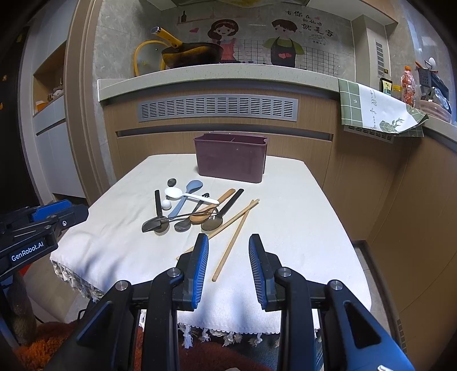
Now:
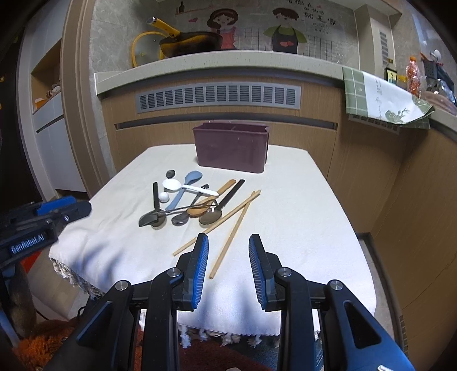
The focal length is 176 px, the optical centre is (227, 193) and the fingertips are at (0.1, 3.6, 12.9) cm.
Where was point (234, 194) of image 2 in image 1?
[234, 203]
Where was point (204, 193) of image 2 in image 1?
[205, 201]
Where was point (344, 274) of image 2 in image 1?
[341, 276]
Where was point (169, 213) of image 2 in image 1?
[172, 219]
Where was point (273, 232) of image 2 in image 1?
[272, 238]
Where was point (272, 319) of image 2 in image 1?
[272, 318]
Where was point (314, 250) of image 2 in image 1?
[311, 254]
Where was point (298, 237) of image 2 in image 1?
[296, 242]
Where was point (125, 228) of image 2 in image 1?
[128, 233]
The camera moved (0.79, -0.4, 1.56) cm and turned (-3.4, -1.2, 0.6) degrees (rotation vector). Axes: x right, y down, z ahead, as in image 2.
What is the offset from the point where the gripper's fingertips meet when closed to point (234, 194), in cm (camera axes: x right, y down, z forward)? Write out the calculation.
In image 1: (234, 203)
Lens distortion: small
Corrected for the turn = (234, 203) rotated by (3.4, 1.2, -0.6) degrees = (238, 192)
Disparity in x = 238 - 234 = 4 px, too small to triangulate
Depth by eye ≈ 35.9 cm
Right of the camera ≈ 1.5 cm
Down from the camera ≈ 0.4 cm
Offset = (right, down, depth) - fingertips = (1.5, 0.4, 35.9) - (0.1, 3.6, 12.9) = (1.4, -3.2, 23.0) cm
Between the fingers? no
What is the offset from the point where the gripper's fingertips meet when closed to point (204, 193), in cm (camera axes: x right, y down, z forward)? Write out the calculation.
In image 1: (205, 201)
Lens distortion: small
Corrected for the turn = (205, 201) rotated by (3.4, 1.2, -0.6) degrees = (209, 191)
Disparity in x = 209 - 204 = 5 px, too small to triangulate
Depth by eye ≈ 35.5 cm
Right of the camera = (x - centre x) * depth / focal length = (204 - 227) * 35.5 / 176 = -4.6 cm
Down from the camera = (y - centre y) * depth / focal length = (193 - 193) * 35.5 / 176 = 0.0 cm
Offset = (right, down, depth) - fingertips = (-4.6, 0.0, 35.5) - (0.1, 3.6, 12.9) = (-4.7, -3.6, 22.6) cm
Between the fingers? no
